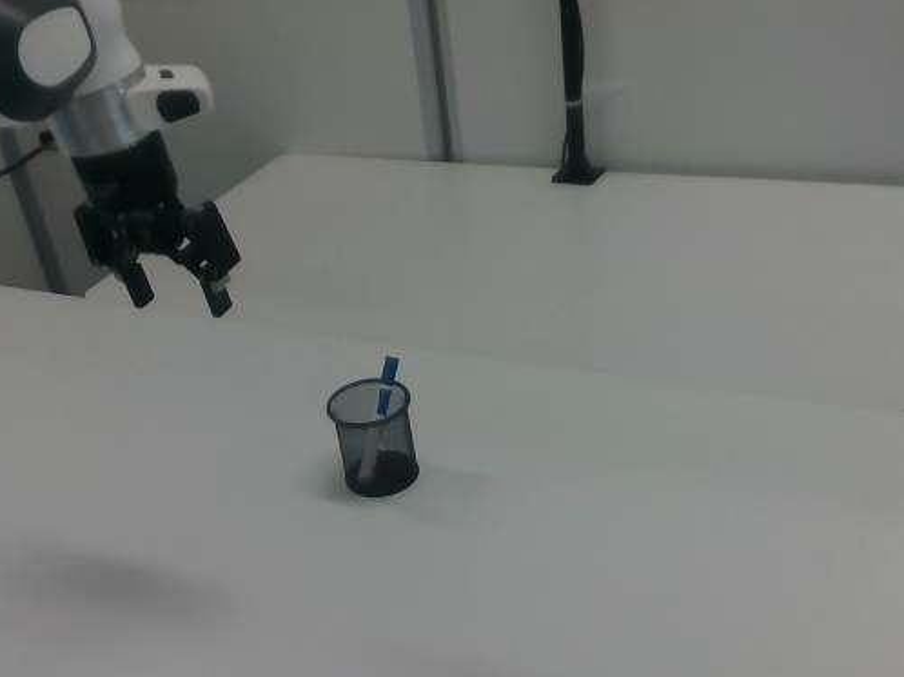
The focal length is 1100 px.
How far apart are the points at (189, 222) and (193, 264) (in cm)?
4.5
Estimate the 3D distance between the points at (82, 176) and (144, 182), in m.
0.051
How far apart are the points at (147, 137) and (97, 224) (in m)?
0.106
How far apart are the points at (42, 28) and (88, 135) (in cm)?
11.3
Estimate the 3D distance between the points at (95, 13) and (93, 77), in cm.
4.6
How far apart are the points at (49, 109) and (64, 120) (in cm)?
6.8
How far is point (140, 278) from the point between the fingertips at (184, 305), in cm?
5.0
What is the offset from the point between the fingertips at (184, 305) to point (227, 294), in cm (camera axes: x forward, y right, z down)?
-3.5, 4.6, -0.6
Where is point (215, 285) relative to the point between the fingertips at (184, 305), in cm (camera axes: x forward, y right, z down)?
-5.0, 3.7, -1.3
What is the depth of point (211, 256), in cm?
91.9
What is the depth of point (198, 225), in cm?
90.3
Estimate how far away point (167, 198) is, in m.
0.912
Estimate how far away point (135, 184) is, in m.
0.890
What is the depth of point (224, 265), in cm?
92.9
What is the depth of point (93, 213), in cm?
96.7
